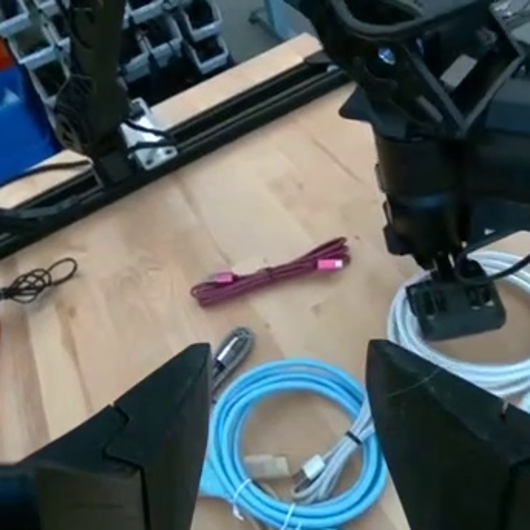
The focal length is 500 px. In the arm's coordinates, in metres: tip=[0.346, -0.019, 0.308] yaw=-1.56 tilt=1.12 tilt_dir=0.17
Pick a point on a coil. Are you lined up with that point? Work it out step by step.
Coil: pixel (523, 348)
Where the gripper would land, going straight down: below the picture
Gap right in the picture ≈ 0.137 m
Gap up in the picture ≈ 0.173 m
Picture right, in the arm's axes = (cos(yaw), sin(yaw)) = (cos(-1.56), sin(-1.56)) = (0.011, -1.000)
Picture up, in the arm's axes = (-sin(yaw), cos(yaw)) = (1.000, 0.011)
Move = gap right × picture right + gap up × picture up = 0.137 × (0.011, -1.000) + 0.173 × (1.000, 0.011) = (0.175, -0.135) m
Target = tip + move = (0.346, -0.019) + (0.175, -0.135) = (0.521, -0.154) m
Distance to move = √(0.175² + (-0.135)²) = 0.221 m
Lined up (within 0.02 m)? 0.221 ≥ 0.02, so no
